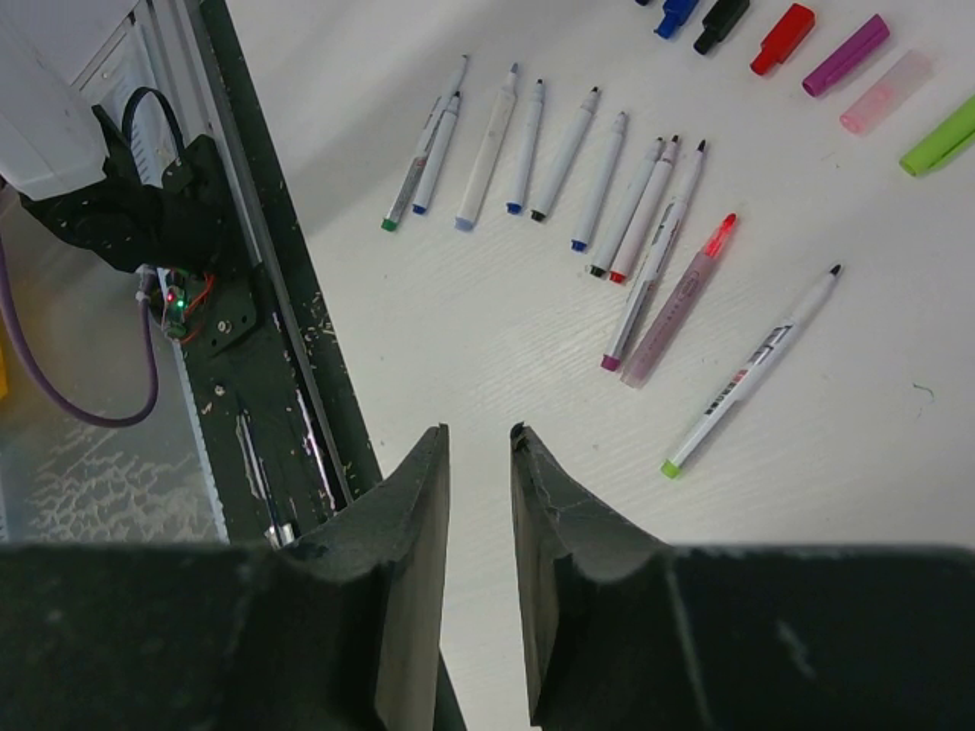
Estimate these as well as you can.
[request] Relative to the red cap at <789, 31>, tell me if the lime-green cylindrical cap at <936, 151> is right or left in the image.
A: left
B: right
[reply] B
[request] What lateral direction should the gripper take to retreat from the pale pink translucent cap at <908, 75>?
A: right
B: left
[reply] B
[request] For the gripper to distance itself from the magenta cap at <869, 38>, does it need to move left or right?
A: left
B: right
[reply] A
[request] In the image, is the lime-green cylindrical cap at <936, 151> up or down from the red cap at <789, 31>?
A: down
B: up
[reply] A
